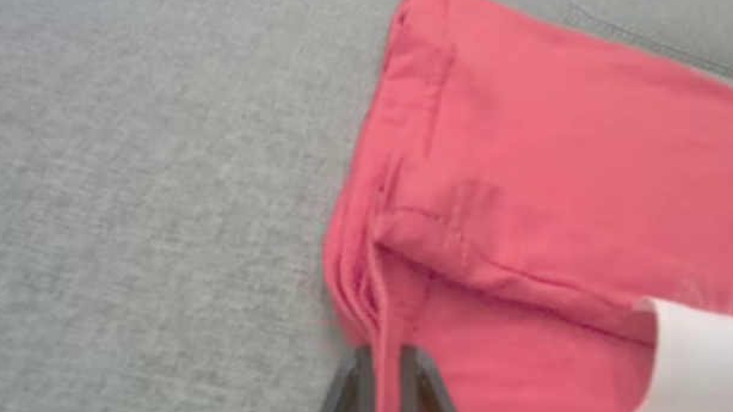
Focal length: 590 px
Pick the farther one: the surface at 42,211 or the surface at 244,17. The surface at 244,17
depth from camera for the surface at 652,35
Answer in inches. Roughly is fine. Write numbers in words. Nineteen inches
What's the distance from my viewpoint to the surface at 310,160? Answer in inches. Roughly is fine. Write numbers in words. Six inches
